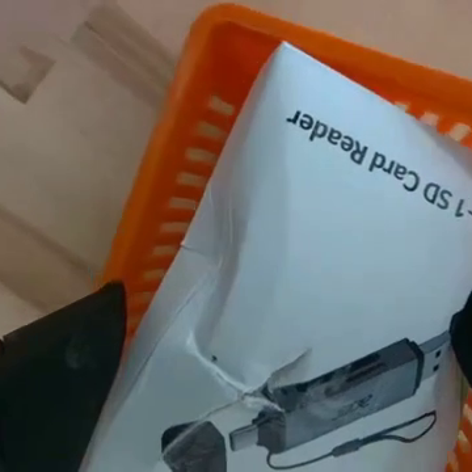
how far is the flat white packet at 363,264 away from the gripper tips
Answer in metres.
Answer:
0.023 m.
